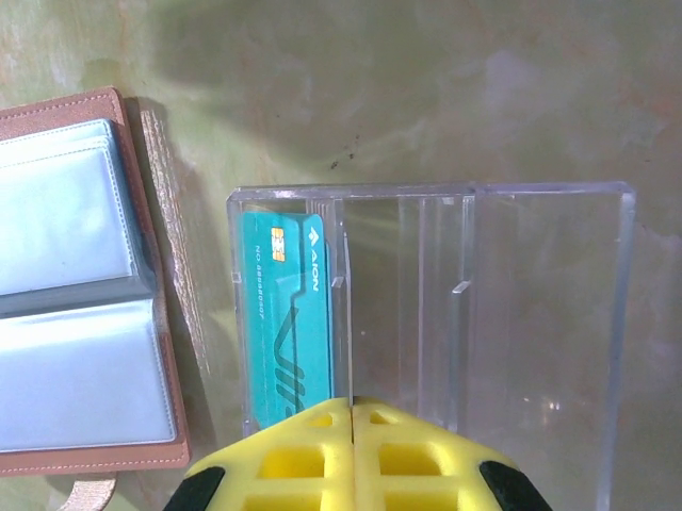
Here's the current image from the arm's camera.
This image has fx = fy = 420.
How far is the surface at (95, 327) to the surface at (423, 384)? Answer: 0.137m.
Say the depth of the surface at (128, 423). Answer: 0.176m.
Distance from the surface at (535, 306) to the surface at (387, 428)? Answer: 0.106m.
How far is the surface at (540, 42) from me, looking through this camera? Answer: 0.143m.
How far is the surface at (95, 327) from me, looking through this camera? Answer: 0.170m.
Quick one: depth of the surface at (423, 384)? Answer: 0.168m.
